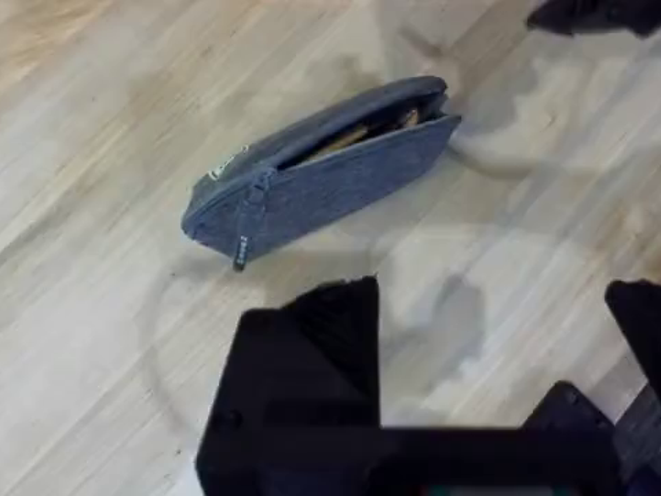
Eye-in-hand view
the bag near (x=303, y=178) maximum length	224 millimeters.
distance from camera to the bag near (x=303, y=178)	354 millimeters.
